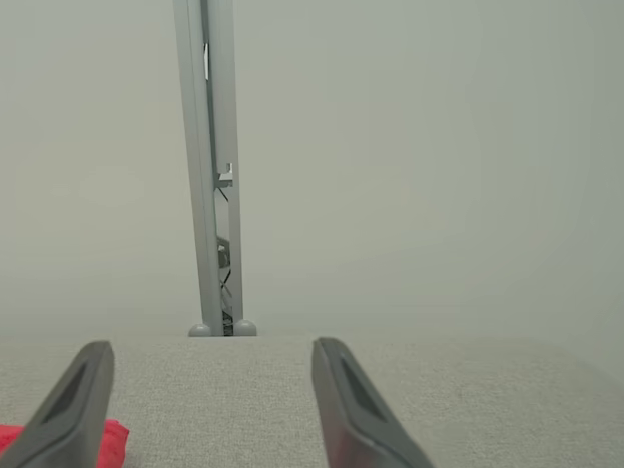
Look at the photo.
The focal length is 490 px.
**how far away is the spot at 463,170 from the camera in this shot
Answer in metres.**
About 0.78 m.

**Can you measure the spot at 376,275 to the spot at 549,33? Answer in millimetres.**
About 383 mm.

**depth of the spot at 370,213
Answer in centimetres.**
About 80 cm.

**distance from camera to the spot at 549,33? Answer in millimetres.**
About 739 mm.

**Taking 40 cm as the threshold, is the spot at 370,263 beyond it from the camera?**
Yes.

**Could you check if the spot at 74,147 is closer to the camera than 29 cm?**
No.

